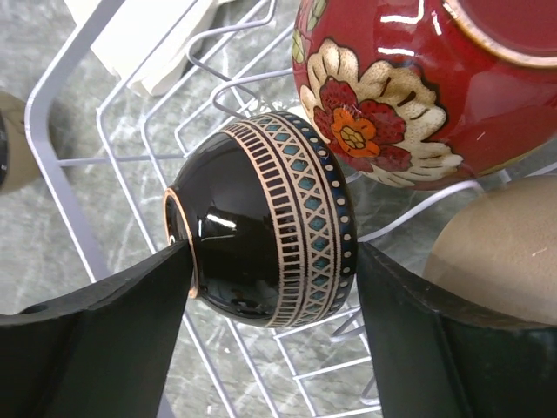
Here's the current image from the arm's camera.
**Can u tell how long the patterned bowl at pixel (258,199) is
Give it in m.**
0.089 metres.

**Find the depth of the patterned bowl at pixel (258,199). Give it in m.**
0.124 metres.

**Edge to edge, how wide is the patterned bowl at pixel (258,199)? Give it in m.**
0.064 metres.

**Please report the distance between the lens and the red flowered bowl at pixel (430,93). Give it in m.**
0.095 metres.

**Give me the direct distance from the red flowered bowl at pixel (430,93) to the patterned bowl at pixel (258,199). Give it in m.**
0.065 metres.

